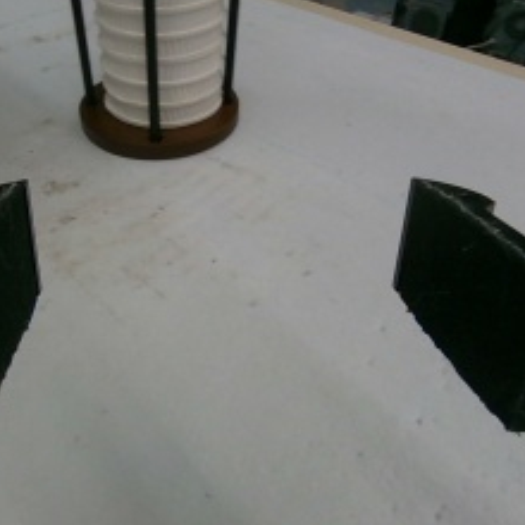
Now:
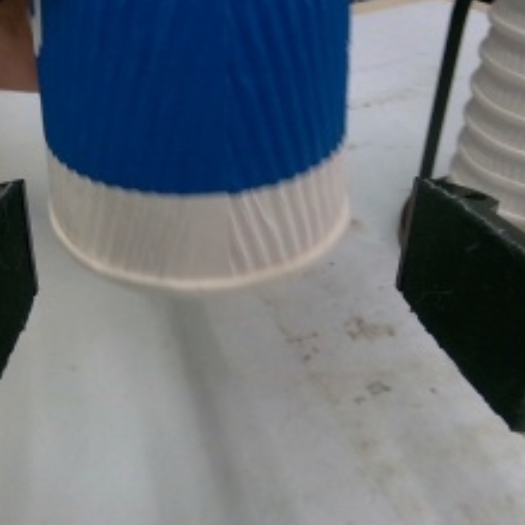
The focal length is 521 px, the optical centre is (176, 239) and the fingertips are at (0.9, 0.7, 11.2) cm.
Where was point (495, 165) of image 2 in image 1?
[116, 69]
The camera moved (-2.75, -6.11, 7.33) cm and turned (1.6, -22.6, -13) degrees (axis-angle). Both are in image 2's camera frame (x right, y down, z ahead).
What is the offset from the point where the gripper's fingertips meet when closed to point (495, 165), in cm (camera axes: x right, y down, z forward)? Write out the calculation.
Same point in image 1: (116, 69)
Lens distortion: small
With the camera's turn undone = (116, 69) rotated by (-1.6, 22.6, 13) degrees = (364, 92)
Disparity in x = 364 − 495 = -131 px
Pixels from centre = 364 − 176 = 188 px
Depth = (focal length × move right − pixels from centre × move ahead) / disparity = (521 × (-2.75) − 188 × 7.33) / (-131) = (-1432.75 − 1378.04) / (-131) = -2810.79 / (-131) = 21.5 cm
Right of the camera = (x − centre x) × depth / focal length = (495 − 176) × 21.5 / 521 = 13.2 cm
Down from the camera = (y − centre y) × depth / focal length = (165 − 239) × 21.5 / 521 = -3.1 cm
From the fingertips = (right, down, depth) − fingertips = (13.2, -3.1, 21.5) − (0.9, 0.7, 11.2) = (12.3, -3.8, 10.3) cm
Between the fingers? no
